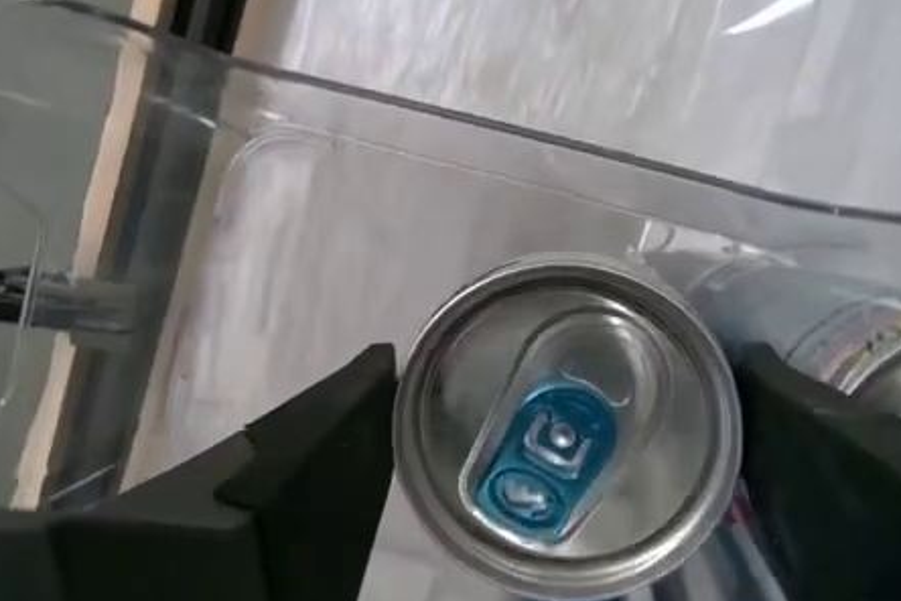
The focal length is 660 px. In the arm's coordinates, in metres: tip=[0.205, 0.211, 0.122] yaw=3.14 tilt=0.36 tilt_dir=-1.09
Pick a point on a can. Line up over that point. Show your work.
Can: pixel (567, 411)
Going straight down, the gripper lands at: (570, 381)
Error right in the image ≈ 0.000 m
Error up in the image ≈ -0.003 m
Image right, in the arm's axes = (cos(yaw), sin(yaw)) = (cos(3.14), sin(3.14)) = (-1.000, 0.002)
Image up, in the arm's axes = (-sin(yaw), cos(yaw)) = (-0.002, -1.000)
Move = error right · image right + error up · image up = 0.000 · (-1.000, 0.002) + (-0.003) · (-0.002, -1.000) = (0.000, 0.003) m
New position = tip + move = (0.205, 0.211) + (0.000, 0.003) = (0.205, 0.214) m
Length of the move = √(0.000² + 0.003²) = 0.003 m
Lined up before the move (within 0.02 m)? 0.003 < 0.02, so yes
